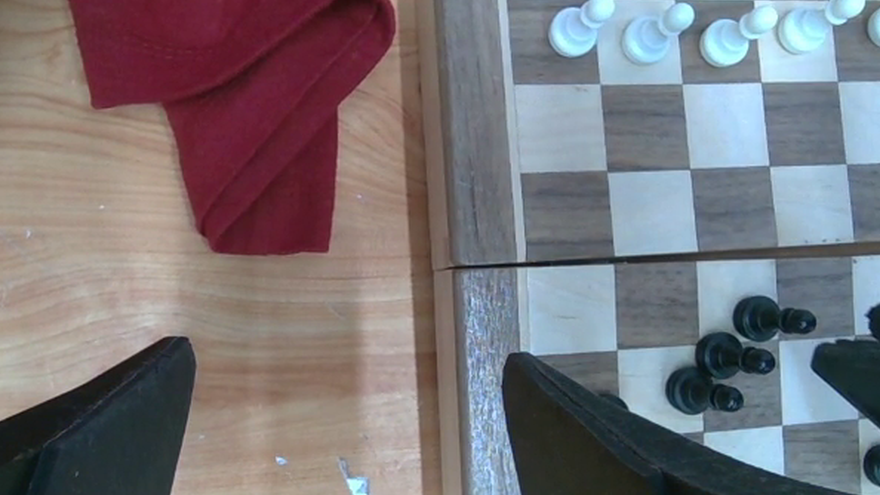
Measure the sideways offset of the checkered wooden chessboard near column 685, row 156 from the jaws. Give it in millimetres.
113 mm to the right.
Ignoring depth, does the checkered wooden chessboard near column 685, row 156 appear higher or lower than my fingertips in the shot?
In the shot, the checkered wooden chessboard near column 685, row 156 appears higher than the fingertips.
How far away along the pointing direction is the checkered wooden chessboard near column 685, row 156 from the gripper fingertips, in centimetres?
Close to 9.2 cm.
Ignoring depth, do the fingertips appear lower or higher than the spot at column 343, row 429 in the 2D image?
The fingertips are higher in the 2D image.
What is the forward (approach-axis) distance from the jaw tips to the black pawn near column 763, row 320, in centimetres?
Roughly 4.8 cm ahead of the tips.
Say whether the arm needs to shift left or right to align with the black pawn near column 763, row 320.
Looks like right.
